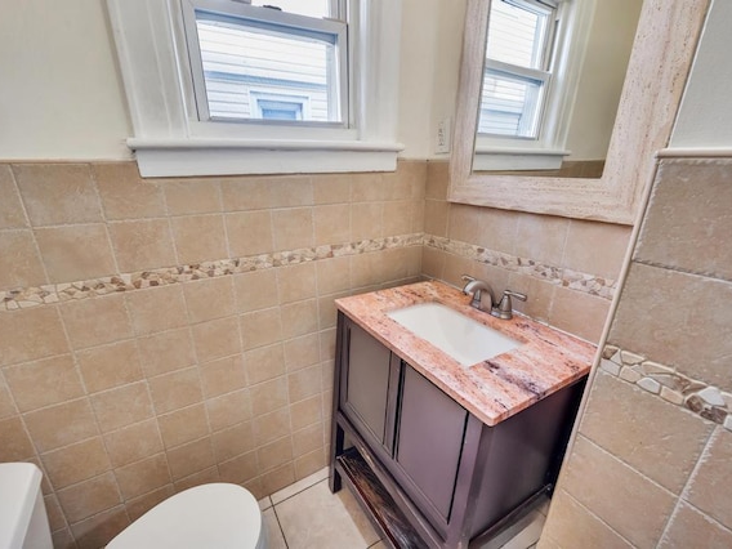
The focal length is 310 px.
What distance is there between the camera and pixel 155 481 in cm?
105

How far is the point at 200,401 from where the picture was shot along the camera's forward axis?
105 centimetres

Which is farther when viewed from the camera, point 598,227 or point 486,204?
point 486,204

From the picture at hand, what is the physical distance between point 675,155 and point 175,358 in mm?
1261

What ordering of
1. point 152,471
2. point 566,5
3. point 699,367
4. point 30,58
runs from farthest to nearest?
point 152,471 → point 566,5 → point 30,58 → point 699,367

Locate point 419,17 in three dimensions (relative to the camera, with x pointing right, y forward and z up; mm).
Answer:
(183, 1078, 895)

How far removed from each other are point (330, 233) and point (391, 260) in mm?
319

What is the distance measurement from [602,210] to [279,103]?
1.00 metres

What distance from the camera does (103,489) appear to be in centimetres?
97

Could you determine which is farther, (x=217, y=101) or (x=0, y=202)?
(x=217, y=101)

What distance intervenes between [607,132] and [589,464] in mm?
763

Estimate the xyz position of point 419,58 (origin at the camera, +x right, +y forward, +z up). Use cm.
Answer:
(19, 113, 78)

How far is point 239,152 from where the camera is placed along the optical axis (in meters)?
0.90

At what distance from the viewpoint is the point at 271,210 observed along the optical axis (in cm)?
100

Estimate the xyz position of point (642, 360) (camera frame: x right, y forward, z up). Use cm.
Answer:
(47, 55, -15)

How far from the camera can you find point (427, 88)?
46.6 inches

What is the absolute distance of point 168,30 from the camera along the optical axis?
75 centimetres

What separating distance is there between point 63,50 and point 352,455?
5.07 feet

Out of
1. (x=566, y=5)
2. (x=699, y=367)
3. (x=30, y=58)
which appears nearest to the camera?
(x=699, y=367)

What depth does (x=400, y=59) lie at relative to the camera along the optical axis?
3.55 feet

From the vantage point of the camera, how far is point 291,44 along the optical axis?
3.25 feet

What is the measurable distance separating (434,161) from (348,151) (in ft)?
1.29

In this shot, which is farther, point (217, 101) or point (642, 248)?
point (217, 101)
